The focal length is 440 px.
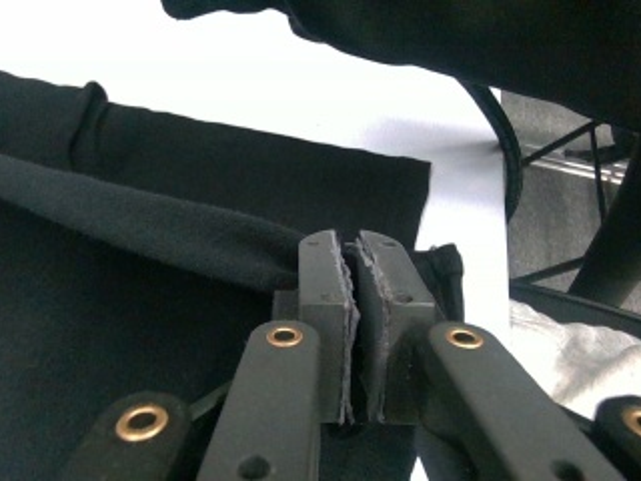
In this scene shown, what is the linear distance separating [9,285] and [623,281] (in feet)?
1.65

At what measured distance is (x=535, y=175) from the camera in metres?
1.27

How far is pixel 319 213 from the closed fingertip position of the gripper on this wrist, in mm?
129

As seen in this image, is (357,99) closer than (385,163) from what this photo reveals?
No

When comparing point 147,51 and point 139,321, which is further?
point 147,51

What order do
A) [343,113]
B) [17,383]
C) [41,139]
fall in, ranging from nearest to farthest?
[17,383], [41,139], [343,113]

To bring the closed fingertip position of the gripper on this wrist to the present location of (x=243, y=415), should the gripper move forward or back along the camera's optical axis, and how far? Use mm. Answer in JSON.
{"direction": "back", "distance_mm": 58}

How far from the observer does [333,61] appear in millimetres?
341

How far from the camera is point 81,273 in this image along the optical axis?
0.21 metres

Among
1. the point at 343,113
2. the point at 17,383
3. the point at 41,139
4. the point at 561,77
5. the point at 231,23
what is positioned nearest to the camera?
the point at 17,383

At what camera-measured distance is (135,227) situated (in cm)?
17.8

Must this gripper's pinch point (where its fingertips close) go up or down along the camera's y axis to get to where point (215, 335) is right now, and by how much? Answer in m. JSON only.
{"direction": "down", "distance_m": 0.036}

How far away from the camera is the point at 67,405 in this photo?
6.67 inches

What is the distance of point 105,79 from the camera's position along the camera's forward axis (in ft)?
1.00

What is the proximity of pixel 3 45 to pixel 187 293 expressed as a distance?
27.4 centimetres

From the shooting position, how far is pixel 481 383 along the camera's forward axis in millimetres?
62

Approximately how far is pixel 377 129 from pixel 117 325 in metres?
0.20

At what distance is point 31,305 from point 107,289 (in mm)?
33

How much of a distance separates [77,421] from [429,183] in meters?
0.22

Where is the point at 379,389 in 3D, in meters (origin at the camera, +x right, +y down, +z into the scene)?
(0.011, 0.029, 0.084)

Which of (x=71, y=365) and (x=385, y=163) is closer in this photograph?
(x=71, y=365)

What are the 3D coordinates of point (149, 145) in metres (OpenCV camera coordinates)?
(-0.105, -0.058, 0.263)

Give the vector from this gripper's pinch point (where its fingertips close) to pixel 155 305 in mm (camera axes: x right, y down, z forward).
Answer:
(-84, 23, 88)

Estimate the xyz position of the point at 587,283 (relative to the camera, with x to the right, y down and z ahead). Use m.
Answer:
(0.280, 0.045, 0.460)

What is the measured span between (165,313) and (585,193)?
133.8 centimetres

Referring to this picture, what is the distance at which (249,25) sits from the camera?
36.4 cm

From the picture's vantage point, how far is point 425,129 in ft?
0.98
